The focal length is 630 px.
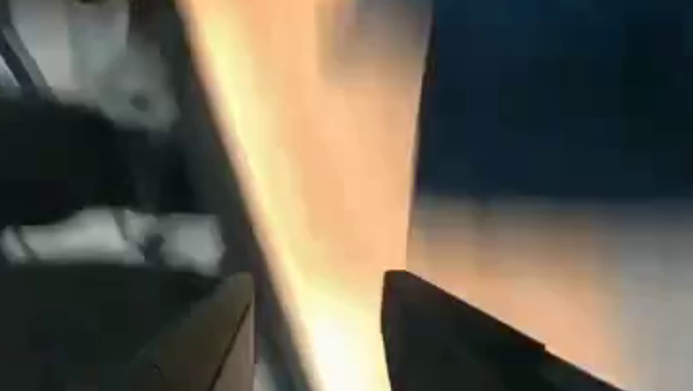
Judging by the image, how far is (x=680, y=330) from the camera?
0.118 meters

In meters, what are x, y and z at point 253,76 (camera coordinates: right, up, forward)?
(-0.025, 0.032, 0.167)

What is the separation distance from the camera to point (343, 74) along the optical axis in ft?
0.492

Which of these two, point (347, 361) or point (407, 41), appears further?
point (347, 361)

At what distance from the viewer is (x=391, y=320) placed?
0.101 metres

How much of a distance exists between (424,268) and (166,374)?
89 millimetres

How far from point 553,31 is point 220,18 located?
0.089m

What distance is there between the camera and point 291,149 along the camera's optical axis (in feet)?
0.536

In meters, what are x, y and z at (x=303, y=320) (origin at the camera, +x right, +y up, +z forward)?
(-0.012, -0.034, 0.172)

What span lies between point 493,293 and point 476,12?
58mm

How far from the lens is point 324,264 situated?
0.536 ft

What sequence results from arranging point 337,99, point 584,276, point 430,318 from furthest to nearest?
point 337,99, point 584,276, point 430,318

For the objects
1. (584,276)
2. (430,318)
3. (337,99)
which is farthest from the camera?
(337,99)

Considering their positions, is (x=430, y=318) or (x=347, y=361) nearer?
(x=430, y=318)

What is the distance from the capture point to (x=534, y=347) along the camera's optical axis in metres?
0.079

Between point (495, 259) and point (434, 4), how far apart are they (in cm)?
5.4

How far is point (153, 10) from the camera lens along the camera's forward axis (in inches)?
7.29

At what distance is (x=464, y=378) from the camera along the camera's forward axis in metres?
0.076

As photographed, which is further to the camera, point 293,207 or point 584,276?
point 293,207

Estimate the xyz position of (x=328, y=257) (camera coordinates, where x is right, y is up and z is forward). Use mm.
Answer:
(-5, -16, 162)

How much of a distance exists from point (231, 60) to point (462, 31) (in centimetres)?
6.7

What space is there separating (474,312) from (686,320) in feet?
0.164

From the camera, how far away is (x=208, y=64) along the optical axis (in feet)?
0.576
